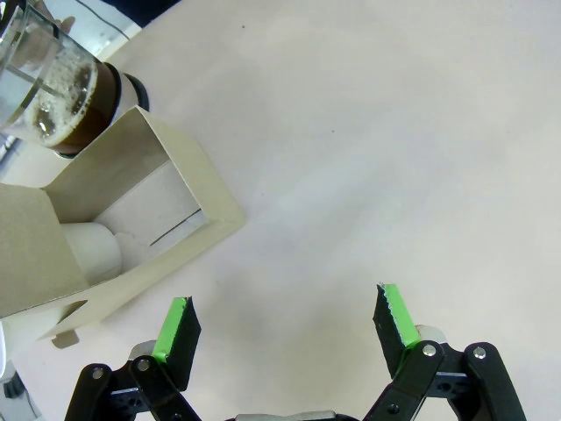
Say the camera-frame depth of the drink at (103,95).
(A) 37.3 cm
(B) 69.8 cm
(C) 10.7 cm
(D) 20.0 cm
D
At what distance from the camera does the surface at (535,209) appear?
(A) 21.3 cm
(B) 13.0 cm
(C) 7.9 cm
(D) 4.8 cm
A
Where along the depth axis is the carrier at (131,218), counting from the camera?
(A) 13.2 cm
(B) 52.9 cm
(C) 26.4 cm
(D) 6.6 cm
C
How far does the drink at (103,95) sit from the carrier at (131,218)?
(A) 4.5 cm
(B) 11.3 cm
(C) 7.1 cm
B
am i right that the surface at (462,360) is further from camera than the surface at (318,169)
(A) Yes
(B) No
B
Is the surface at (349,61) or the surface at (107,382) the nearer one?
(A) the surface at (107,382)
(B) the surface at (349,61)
A
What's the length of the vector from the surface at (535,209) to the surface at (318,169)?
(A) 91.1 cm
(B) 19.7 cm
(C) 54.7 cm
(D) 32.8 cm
B
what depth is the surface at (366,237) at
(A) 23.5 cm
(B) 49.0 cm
A
